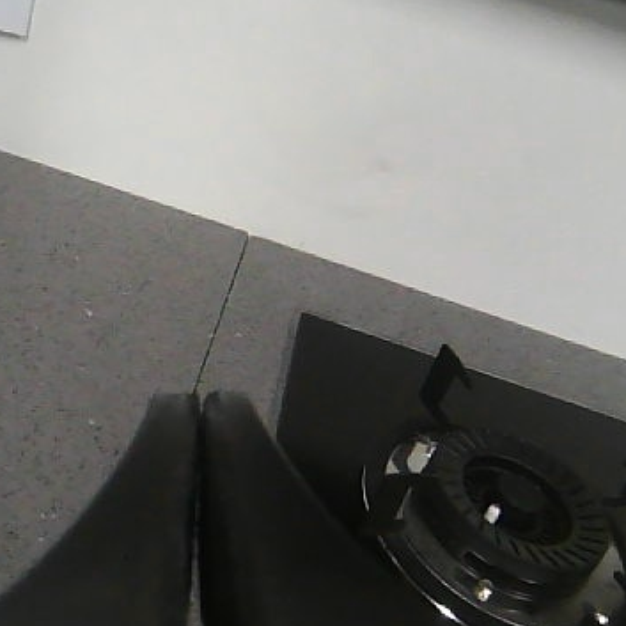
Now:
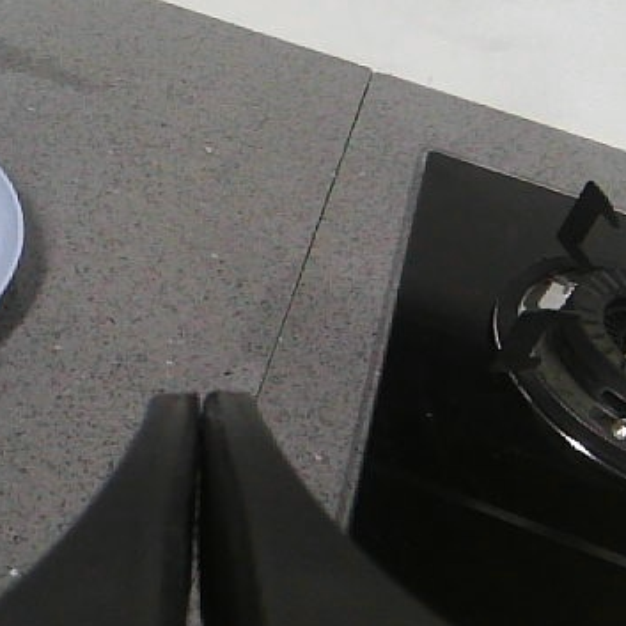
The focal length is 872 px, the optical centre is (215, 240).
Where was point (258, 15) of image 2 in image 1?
[140, 181]
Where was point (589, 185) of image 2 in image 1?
[444, 348]
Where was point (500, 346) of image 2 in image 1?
[369, 507]
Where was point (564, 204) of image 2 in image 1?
[425, 364]
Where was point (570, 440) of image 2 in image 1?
[436, 604]
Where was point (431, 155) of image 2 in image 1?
[303, 316]
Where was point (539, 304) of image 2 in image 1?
[407, 463]
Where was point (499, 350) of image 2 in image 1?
[367, 511]
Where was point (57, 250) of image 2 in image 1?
out of view
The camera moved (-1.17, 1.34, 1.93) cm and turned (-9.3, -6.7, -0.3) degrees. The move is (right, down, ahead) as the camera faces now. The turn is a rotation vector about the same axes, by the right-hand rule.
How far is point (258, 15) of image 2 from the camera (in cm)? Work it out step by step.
Match in image 1: (140, 181)
Lens distortion: small
Without the rotation = (140, 181) rotated by (9.3, 6.7, 0.3) degrees = (242, 36)
Parallax in y = 36 - 15 = 21 px
Pixels from centre = 36 - 240 = -204 px
Depth = (focal length × move down - pixels from centre × move ahead) / parallax = (872 × 1.34 - (-204) × 1.93) / 21 = (1168.48 - (-393.72)) / 21 = 1562.2 / 21 = 74.4 cm
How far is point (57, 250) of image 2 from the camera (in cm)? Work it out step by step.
Match in image 1: out of view, so can't triangulate
Depth by eye ≈ 50.7 cm
